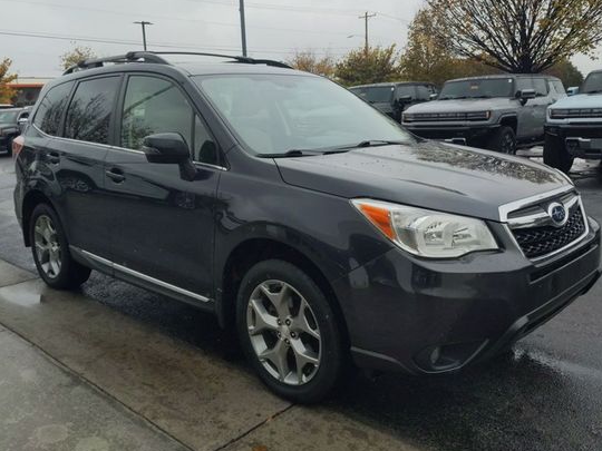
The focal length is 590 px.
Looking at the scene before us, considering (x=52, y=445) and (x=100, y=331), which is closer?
(x=52, y=445)

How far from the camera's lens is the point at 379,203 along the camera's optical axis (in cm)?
265

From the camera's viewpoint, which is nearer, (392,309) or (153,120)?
(392,309)

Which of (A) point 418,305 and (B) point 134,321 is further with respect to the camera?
(B) point 134,321

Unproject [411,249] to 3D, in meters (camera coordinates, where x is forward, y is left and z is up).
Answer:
(2.54, -0.48, -0.11)

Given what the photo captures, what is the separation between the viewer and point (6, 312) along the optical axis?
4.46m

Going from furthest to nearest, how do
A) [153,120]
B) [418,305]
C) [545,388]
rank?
[153,120], [545,388], [418,305]

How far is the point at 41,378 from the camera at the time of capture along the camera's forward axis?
3351 mm

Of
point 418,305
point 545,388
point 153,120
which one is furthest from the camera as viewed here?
point 153,120

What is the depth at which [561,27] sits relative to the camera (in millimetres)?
19571

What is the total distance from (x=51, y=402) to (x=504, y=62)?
70.5 feet

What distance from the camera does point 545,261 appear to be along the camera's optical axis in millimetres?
2740

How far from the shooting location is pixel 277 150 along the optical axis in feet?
10.8

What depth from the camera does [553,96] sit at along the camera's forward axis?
13.5 meters

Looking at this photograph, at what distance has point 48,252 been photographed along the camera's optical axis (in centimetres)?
496

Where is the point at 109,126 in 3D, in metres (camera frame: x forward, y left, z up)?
(4.11, 1.33, 0.69)

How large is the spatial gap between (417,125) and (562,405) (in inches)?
366

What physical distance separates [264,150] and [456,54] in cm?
2112

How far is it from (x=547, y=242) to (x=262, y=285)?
1424mm

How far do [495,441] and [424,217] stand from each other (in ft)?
3.53

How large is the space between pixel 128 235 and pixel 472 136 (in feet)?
28.2

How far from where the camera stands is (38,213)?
16.2ft

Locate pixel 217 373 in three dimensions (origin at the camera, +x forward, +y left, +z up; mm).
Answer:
(3398, 479, -854)
